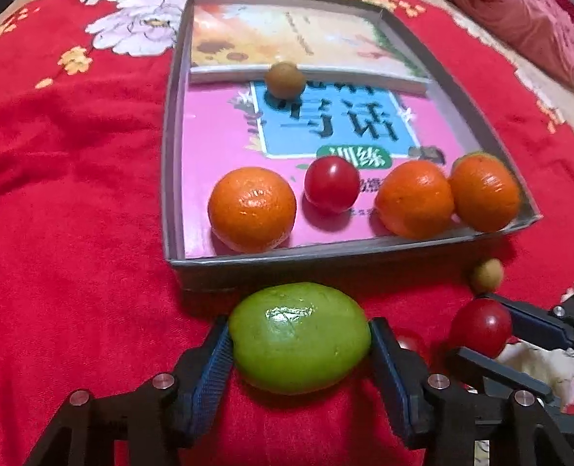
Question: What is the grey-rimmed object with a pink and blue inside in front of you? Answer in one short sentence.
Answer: It is a rectangular tray.

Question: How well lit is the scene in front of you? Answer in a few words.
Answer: Brightly and clearly lit.

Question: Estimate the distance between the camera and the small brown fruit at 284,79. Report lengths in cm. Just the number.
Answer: 17.5

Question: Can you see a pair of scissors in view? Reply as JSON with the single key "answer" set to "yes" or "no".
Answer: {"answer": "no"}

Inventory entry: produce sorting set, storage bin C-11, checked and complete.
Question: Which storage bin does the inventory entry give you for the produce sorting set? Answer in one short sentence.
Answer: The entry gives storage bin C-11.

